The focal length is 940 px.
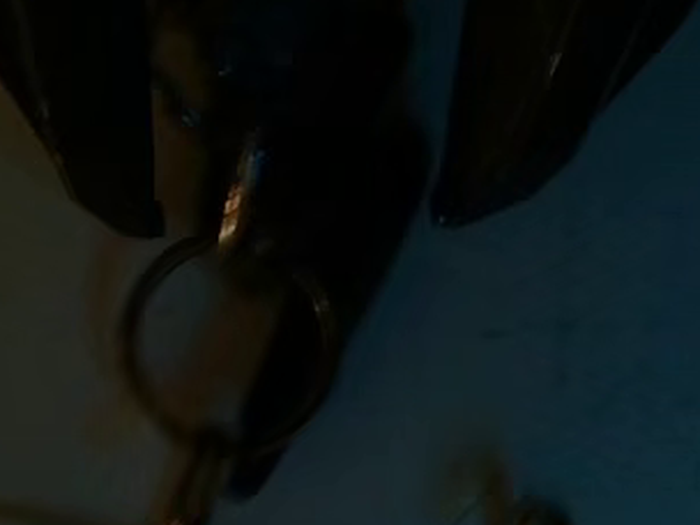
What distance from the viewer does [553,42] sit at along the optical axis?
8.1 centimetres

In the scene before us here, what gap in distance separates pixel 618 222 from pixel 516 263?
0.012 m

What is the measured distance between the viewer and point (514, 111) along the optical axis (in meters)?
0.089

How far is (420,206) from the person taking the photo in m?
0.110

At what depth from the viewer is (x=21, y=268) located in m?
0.109

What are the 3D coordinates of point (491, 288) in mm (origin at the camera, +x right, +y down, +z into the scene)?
(16, 3, 113)

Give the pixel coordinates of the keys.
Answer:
(277, 104)

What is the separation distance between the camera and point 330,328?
3.91 inches

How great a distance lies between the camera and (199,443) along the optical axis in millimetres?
111

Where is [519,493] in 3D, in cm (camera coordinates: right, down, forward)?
(2.0, 2.8, 11.6)

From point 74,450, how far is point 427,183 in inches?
2.14

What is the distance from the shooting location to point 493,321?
114mm

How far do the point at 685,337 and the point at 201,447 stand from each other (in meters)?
0.059

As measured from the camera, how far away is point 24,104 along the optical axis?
9.5 centimetres
